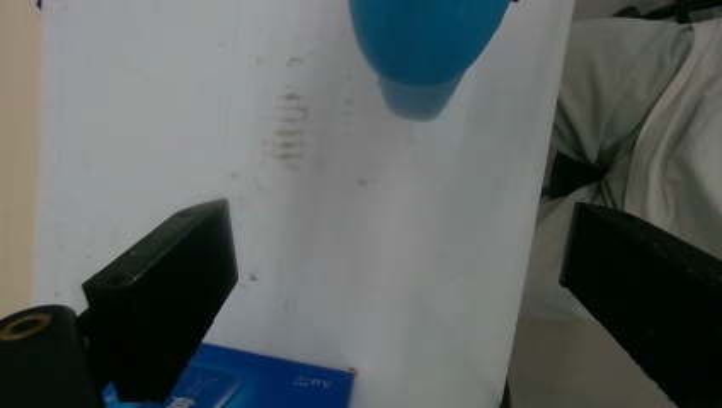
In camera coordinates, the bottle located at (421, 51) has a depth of 111 mm.
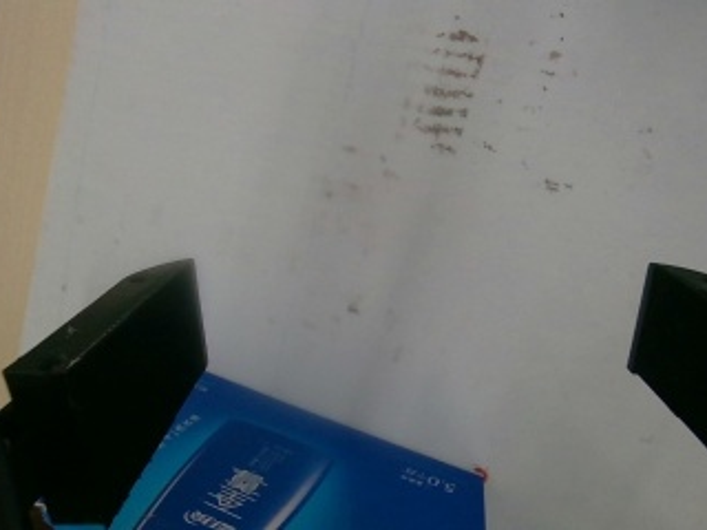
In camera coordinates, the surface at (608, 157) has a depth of 272 mm.
